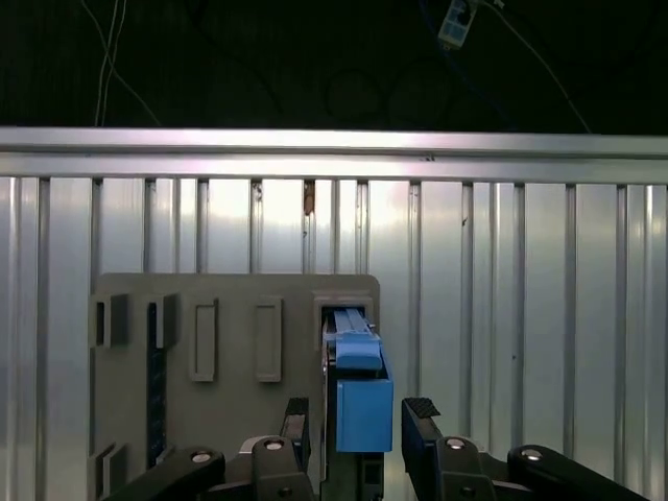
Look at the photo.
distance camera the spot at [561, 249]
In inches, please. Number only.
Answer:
12.4
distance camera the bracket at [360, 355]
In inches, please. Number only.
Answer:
5.8
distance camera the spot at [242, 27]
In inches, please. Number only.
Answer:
44.7
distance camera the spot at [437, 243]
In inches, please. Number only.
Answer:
12.3
